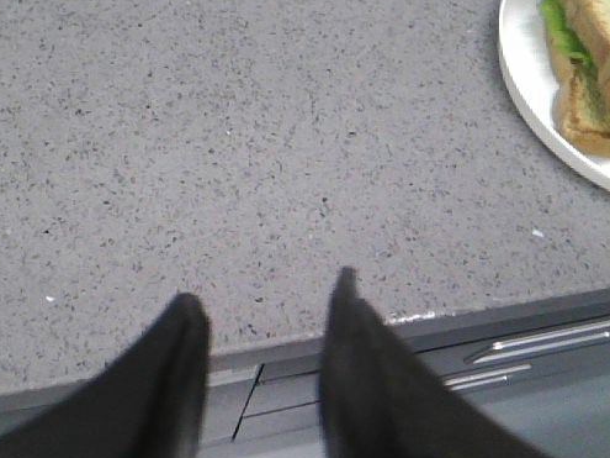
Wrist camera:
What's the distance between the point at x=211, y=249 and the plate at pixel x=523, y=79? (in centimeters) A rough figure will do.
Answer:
19 cm
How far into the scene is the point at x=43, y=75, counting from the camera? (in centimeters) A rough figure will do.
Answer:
30 cm
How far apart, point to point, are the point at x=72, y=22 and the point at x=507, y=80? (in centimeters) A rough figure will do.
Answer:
23 cm
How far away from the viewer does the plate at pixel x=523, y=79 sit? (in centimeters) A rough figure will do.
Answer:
33 cm
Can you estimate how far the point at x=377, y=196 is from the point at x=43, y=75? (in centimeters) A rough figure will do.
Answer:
18 cm
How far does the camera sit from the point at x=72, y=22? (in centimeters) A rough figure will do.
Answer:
31 cm
